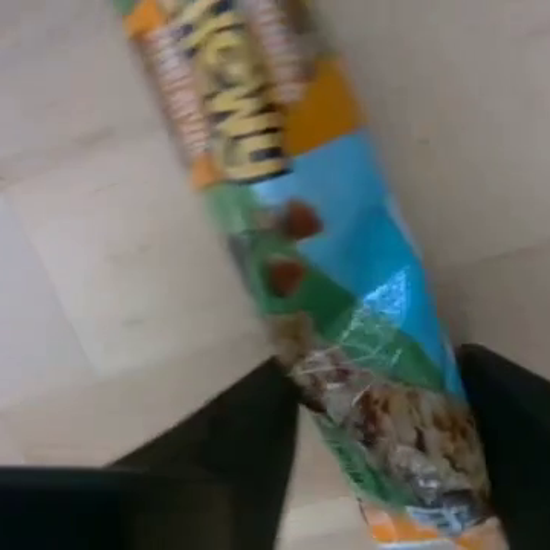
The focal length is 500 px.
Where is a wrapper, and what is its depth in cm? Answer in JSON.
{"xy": [242, 61], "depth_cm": 6.8}
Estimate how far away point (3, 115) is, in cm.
9.3
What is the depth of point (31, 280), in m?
0.103
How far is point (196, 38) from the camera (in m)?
0.068
